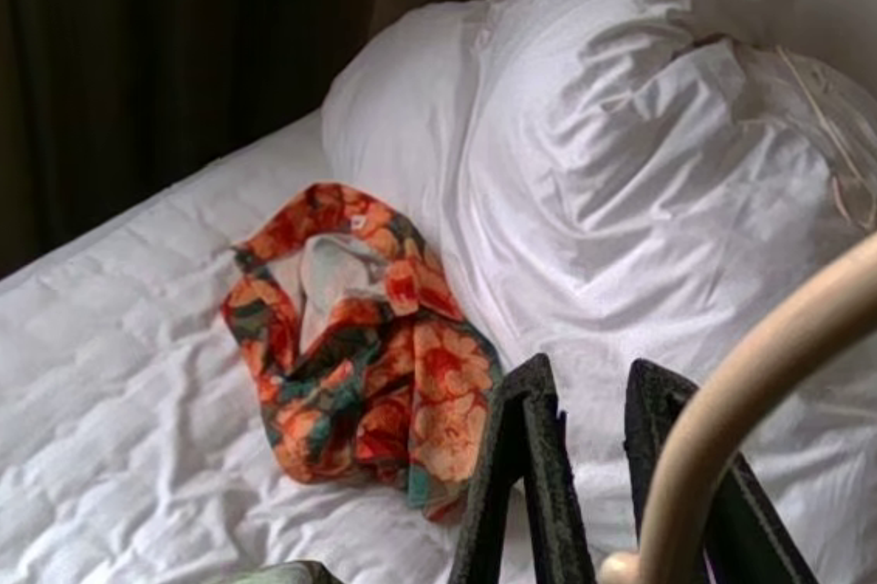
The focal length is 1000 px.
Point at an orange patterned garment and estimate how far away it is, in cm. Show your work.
Pixel: (369, 358)
Opposite edges: (263, 420), (454, 302)
Span in pixels = √((454 − 263)² + (420 − 302)²) = 225 px
Actual span ≈ 22.7 cm
Depth = focal length × actual span / span in pixels = 1000 × 22.7 / 225 = 100.9 cm
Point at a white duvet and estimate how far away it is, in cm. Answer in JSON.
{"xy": [17, 477], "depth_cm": 89.6}
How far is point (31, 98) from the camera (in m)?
1.638
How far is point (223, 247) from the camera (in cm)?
116.7
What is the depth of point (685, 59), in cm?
95.6
